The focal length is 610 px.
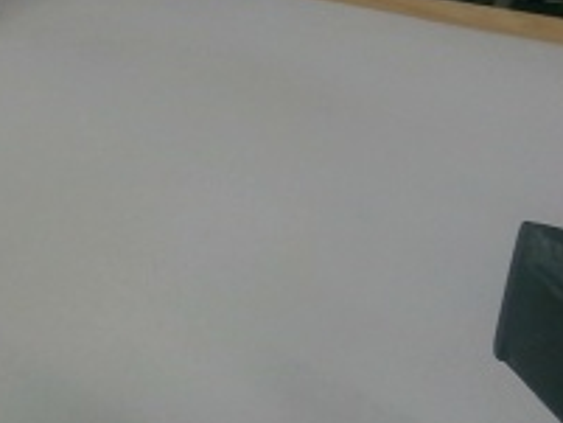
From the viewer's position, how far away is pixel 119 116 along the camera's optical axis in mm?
335

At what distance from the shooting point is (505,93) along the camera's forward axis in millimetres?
368

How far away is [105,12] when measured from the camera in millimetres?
453

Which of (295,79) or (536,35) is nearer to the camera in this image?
(295,79)

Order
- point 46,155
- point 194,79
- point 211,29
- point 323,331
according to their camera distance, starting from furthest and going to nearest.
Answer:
point 211,29 > point 194,79 > point 46,155 > point 323,331

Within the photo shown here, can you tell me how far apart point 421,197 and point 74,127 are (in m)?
0.184

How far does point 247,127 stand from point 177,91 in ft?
0.192

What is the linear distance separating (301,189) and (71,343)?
5.06 inches

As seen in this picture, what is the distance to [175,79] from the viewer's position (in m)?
0.370

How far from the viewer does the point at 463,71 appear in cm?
39.0

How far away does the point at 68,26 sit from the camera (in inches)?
16.92

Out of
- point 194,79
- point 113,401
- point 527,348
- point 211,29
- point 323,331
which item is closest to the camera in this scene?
point 527,348

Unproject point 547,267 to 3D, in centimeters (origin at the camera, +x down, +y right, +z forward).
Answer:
(0.7, 3.4, 8.6)

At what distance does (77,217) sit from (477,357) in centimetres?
17.1

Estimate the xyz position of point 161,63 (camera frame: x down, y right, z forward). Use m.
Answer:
(-0.096, -0.078, 0.388)

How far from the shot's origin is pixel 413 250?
0.856 feet

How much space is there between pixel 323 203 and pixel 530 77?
7.02 inches

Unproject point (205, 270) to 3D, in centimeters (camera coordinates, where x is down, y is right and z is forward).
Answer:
(2.4, -3.1, 24.5)

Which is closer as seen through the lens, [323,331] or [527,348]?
[527,348]

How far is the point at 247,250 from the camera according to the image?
0.255 metres

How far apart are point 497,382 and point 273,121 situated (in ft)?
0.585

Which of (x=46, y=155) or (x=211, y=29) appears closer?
(x=46, y=155)

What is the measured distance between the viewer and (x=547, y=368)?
8.7 cm
